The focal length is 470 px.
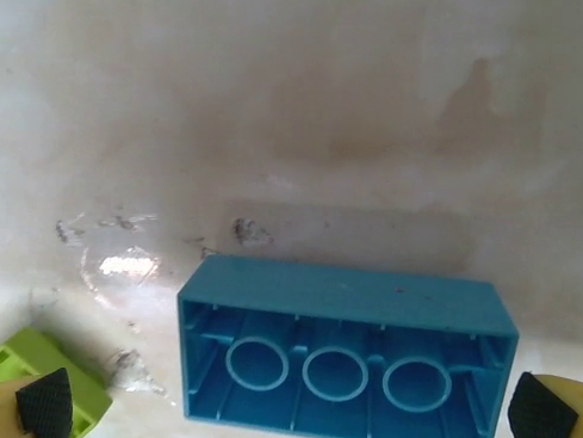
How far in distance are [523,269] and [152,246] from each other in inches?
3.40

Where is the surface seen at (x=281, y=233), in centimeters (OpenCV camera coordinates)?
(-0.2, 0.3, 10.9)

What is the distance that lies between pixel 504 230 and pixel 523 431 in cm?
4.0

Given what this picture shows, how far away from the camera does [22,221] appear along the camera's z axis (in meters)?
0.119

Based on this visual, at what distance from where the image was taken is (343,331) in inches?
3.71

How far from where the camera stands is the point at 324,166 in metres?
0.102

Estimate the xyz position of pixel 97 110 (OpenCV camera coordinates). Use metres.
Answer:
(-0.044, -0.025, 0.106)

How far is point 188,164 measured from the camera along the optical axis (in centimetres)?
10.7

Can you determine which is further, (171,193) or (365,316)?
(171,193)

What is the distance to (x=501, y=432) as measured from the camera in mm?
118

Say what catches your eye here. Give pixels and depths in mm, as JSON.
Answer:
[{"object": "green lego", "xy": [35, 365], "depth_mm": 118}, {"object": "blue lego", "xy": [345, 359], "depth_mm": 99}]

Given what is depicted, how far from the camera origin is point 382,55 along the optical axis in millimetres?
93

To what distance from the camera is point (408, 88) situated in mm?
94

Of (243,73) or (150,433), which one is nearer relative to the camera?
(243,73)

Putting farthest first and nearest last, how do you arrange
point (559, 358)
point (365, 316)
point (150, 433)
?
point (150, 433)
point (559, 358)
point (365, 316)

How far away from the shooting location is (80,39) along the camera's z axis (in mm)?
101

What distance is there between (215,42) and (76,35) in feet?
0.103
